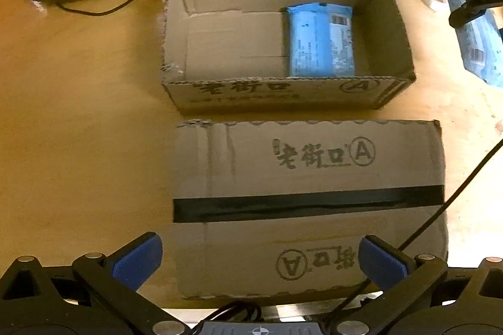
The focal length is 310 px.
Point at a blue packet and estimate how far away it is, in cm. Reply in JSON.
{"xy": [321, 42], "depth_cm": 31.9}
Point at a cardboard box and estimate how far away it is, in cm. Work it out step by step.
Pixel: (277, 204)
Edge pixels: (308, 122), (309, 290)
Span in pixels = sqrt((309 - 308)**2 + (290 - 122)**2) = 168 px
Actual span ~ 12.7 cm
Distance from the camera = focal length * actual span / span in pixels = 310 * 12.7 / 168 = 23.4 cm
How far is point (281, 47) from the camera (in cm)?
33.5
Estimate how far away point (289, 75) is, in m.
0.323
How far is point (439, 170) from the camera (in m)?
0.238
